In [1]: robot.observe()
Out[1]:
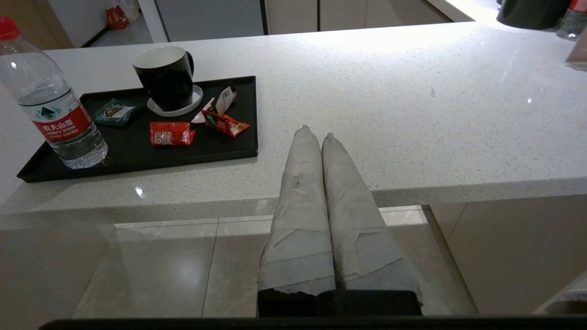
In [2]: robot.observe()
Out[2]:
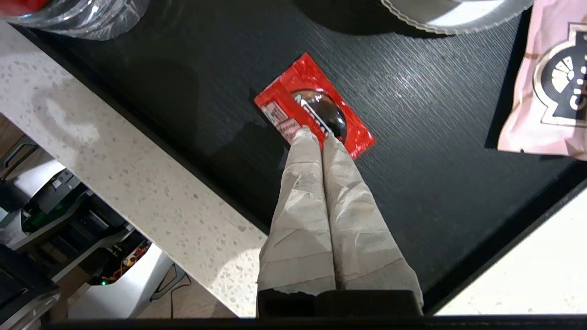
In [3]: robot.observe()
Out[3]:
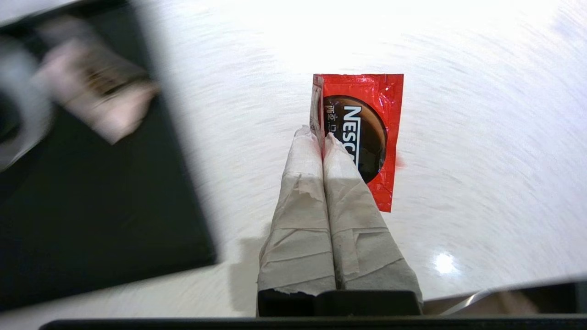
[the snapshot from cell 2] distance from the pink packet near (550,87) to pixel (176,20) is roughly 210 mm
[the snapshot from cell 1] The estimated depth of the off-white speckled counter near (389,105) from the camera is 522 mm.
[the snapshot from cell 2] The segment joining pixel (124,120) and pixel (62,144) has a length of 41 mm.
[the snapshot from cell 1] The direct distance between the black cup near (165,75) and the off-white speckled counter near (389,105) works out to 386 mm.
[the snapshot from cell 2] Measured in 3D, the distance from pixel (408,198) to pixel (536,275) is 111 mm.
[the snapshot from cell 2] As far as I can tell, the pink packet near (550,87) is 167 mm from the camera.
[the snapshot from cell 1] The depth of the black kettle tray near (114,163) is 443 mm.
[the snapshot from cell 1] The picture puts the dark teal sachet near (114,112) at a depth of 522 mm.
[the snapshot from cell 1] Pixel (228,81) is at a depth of 585 mm.
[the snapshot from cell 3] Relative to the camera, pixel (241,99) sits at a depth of 247 mm.
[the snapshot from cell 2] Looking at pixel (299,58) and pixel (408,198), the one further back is pixel (408,198).
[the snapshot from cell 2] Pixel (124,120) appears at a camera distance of 171 mm.
